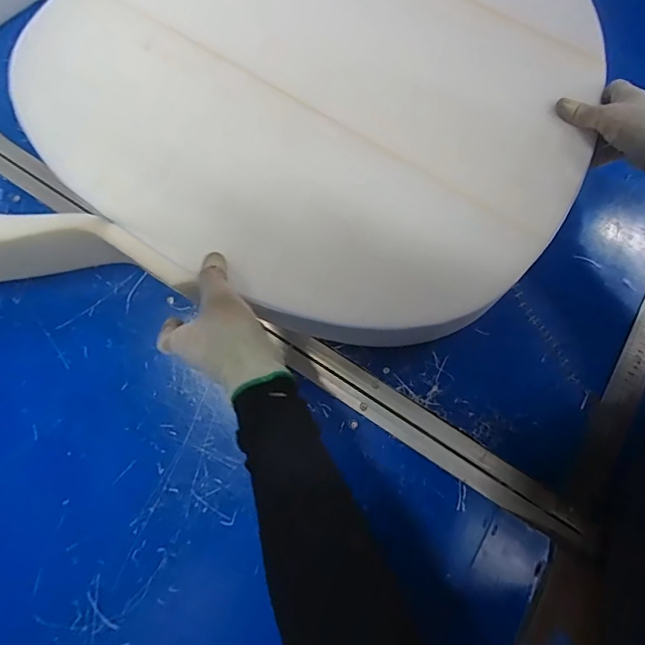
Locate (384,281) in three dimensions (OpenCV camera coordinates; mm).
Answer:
(72, -48, 504)

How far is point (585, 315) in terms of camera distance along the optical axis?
1.721 ft

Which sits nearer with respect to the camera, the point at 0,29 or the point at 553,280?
the point at 553,280

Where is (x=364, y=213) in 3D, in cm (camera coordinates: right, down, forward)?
(4.8, -12.2, 49.3)

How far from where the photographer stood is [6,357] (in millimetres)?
605

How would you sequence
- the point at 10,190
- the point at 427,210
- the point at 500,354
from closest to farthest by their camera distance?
the point at 427,210 < the point at 500,354 < the point at 10,190

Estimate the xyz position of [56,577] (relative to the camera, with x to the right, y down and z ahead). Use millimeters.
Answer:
(-256, 244, 543)

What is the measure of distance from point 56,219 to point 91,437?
0.24 metres

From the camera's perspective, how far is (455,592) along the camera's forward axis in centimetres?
48.4

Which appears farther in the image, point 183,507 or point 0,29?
point 0,29

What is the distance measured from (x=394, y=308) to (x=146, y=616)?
15.19 inches

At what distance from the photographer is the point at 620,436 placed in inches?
19.69

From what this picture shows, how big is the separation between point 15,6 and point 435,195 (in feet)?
2.33

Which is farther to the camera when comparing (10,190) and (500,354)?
(10,190)

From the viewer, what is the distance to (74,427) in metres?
0.57

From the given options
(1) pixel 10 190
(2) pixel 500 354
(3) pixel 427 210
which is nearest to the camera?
(3) pixel 427 210

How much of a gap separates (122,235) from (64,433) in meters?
0.23

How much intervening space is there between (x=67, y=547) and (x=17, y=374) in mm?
199

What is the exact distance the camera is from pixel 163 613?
0.53 metres

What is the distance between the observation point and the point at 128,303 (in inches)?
23.55

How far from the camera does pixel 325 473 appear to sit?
38.9 centimetres

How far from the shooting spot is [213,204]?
507mm

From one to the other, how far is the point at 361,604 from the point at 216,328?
22.8cm
